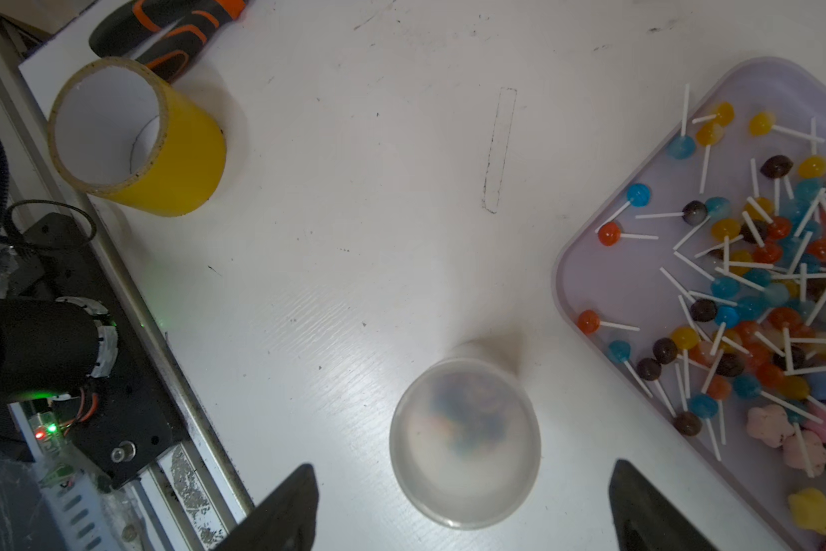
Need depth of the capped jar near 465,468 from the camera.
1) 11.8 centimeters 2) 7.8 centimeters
1) 11.8 centimeters
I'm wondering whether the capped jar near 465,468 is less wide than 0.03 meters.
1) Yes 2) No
2) No
